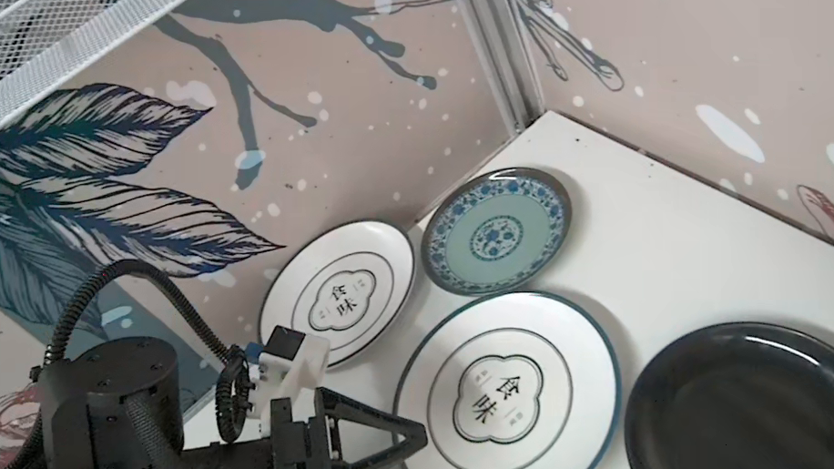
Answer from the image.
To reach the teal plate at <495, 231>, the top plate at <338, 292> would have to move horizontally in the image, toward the right.
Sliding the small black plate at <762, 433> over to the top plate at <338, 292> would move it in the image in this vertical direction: up.
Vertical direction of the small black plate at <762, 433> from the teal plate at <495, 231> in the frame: down
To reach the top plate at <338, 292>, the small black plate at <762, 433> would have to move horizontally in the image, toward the left.
